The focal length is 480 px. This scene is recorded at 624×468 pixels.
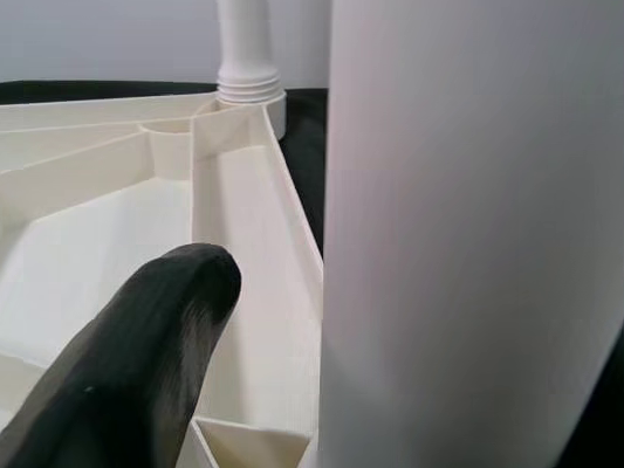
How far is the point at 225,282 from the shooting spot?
89 mm

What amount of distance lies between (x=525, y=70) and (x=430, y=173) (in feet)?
0.041

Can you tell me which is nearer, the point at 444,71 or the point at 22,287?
the point at 444,71

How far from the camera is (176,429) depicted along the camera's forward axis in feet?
0.216

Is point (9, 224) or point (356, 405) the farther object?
point (9, 224)

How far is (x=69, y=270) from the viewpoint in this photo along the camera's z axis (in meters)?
0.225

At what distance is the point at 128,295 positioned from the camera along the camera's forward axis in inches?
2.77

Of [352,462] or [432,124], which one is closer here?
[432,124]

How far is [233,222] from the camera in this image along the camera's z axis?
252mm

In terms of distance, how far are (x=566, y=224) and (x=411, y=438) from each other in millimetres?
33

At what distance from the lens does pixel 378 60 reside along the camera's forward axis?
4.4cm

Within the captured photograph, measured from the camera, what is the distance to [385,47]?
0.142 ft

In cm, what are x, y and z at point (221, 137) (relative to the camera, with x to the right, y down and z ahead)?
(-6.1, -6.5, 32.0)

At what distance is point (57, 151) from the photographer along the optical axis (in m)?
0.307

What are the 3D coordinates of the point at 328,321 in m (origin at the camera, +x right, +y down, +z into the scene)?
(0.002, 0.012, 0.063)

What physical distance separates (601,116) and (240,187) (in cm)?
25.2

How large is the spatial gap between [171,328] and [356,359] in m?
0.026

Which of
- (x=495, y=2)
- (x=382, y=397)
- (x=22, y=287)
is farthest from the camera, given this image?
(x=22, y=287)

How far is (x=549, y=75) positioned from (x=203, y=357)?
62 mm

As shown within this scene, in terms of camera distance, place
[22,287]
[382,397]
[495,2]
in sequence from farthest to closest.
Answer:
1. [22,287]
2. [382,397]
3. [495,2]

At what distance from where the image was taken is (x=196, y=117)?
0.308 meters

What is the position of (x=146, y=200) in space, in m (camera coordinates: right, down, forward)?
(-0.096, -0.020, 0.276)
